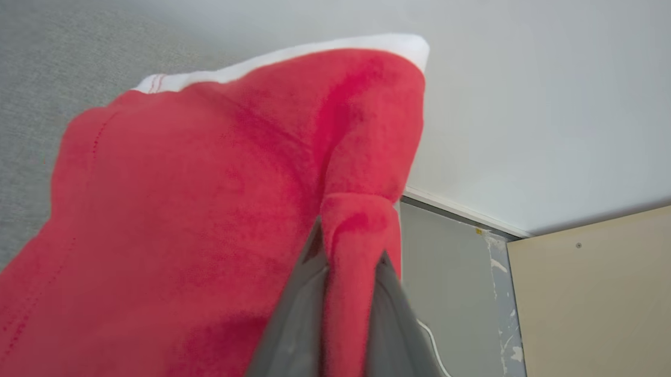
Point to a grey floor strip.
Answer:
(449, 284)

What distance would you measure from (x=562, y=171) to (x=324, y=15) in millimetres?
470

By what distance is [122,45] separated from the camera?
0.226 meters

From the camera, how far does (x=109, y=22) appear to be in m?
0.231

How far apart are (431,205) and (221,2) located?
19.81 inches

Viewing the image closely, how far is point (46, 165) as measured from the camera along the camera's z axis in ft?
0.557

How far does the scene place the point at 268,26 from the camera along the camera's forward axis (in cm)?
35.5

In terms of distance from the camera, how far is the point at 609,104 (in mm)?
375

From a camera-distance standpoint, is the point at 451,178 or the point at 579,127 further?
the point at 451,178

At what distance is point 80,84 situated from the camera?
19.8 centimetres

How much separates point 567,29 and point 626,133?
0.745 ft

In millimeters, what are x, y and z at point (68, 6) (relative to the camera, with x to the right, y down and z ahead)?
(-191, -130, 220)

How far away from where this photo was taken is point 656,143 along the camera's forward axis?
0.413 meters

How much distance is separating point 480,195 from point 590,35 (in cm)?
33.5

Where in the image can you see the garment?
(209, 212)

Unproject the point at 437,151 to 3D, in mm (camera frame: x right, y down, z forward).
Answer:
(175, -63, 502)

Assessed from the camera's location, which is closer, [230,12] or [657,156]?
[230,12]

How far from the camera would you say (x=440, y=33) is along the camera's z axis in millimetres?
337

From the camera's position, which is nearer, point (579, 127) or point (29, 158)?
point (29, 158)

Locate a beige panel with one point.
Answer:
[630,308]
